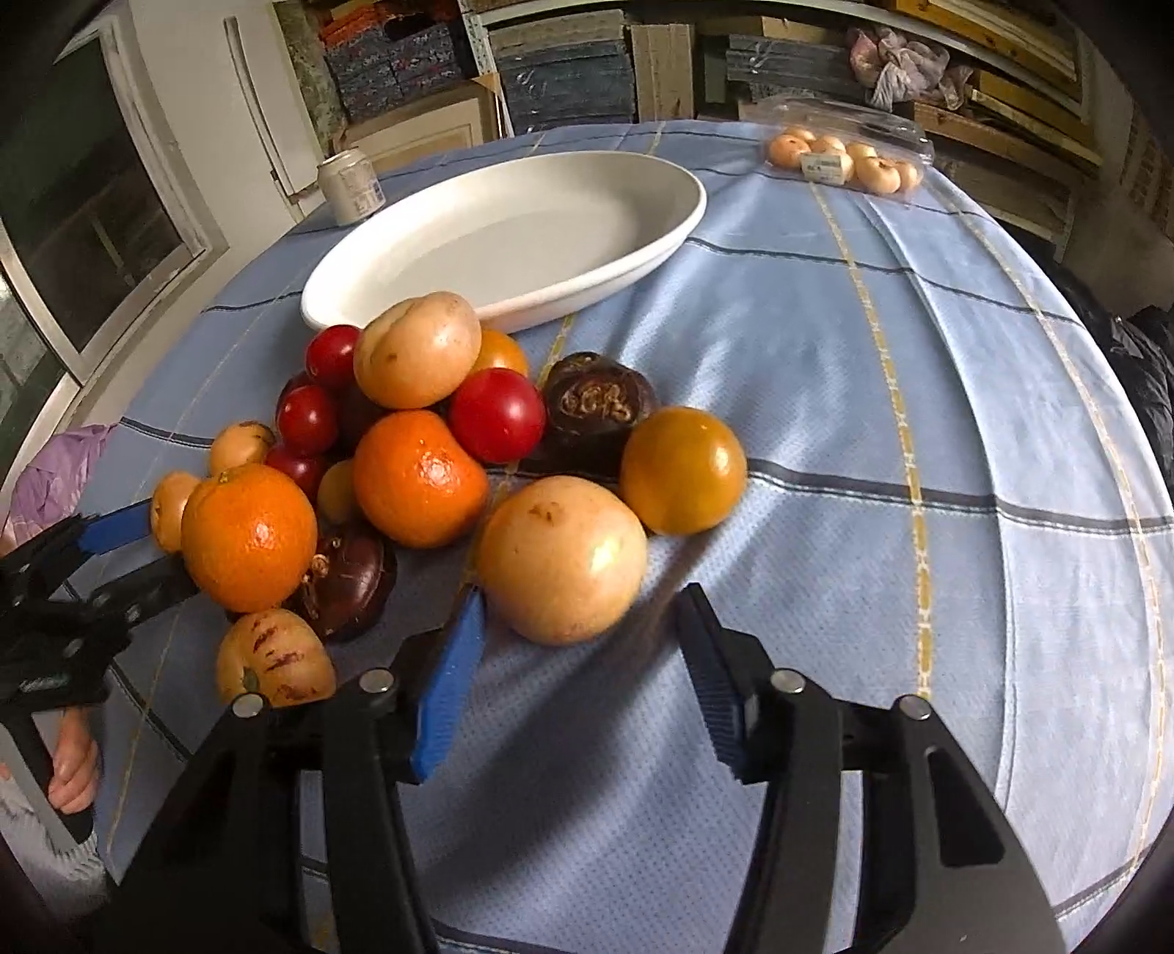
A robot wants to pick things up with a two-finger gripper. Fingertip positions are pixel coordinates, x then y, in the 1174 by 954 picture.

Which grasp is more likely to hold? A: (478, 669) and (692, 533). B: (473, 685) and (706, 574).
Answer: A

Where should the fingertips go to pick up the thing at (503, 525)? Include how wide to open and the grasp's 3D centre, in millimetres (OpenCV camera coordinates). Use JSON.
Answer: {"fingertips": [[454, 632], [671, 523]], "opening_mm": 72, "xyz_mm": [-5, 28, 127]}

